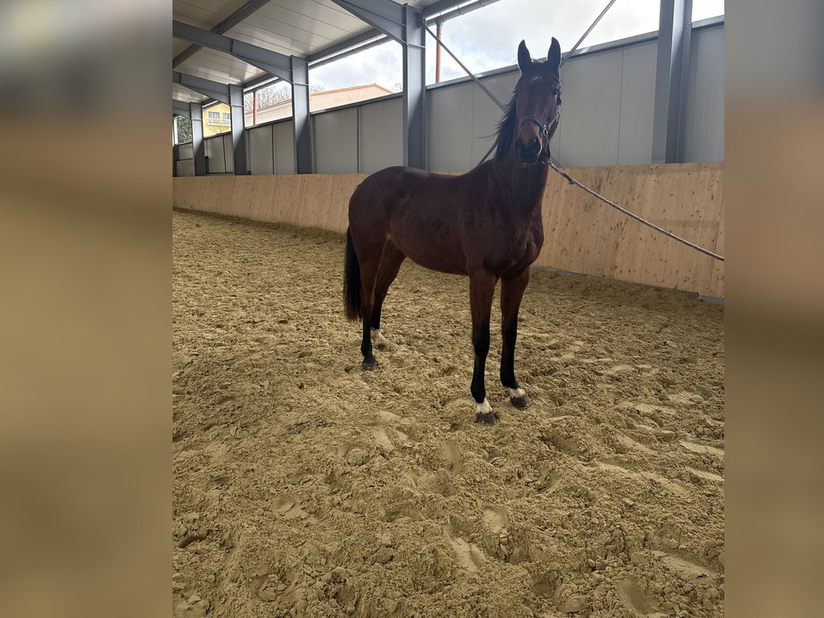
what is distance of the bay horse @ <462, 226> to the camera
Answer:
about 338.5 centimetres
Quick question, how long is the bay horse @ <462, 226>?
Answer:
about 232.8 centimetres
